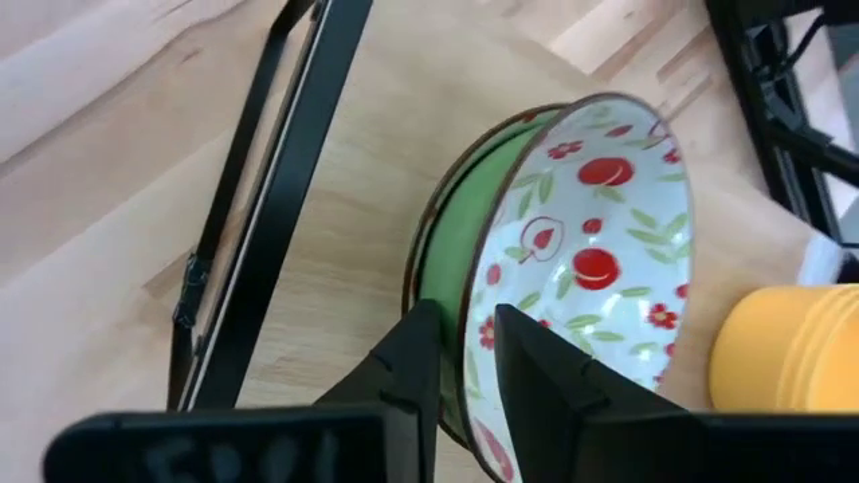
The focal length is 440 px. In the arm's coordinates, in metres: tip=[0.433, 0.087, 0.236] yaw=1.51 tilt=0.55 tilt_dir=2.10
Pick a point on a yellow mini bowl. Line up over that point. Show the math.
Yellow mini bowl: pixel (792, 352)
Going straight down, the gripper lands at: (375, 285)
Offset right in the image: about 0.215 m
Offset up in the image: about -0.044 m
Image right, in the arm's axes = (cos(yaw), sin(yaw)) = (cos(1.51), sin(1.51)) = (0.061, 0.998)
Image up, in the arm's axes = (-sin(yaw), cos(yaw)) = (-0.998, 0.061)
Move = offset right * image right + offset up * image up = 0.215 * (0.061, 0.998) + (-0.044) * (-0.998, 0.061) = (0.057, 0.212) m
Target = tip + move = (0.433, 0.087) + (0.057, 0.212) = (0.490, 0.299) m
Distance to move = sqrt(0.057^2 + 0.212^2) = 0.220 m
Lined up before moving (within 0.02 m)? 0.220 >= 0.02, so no
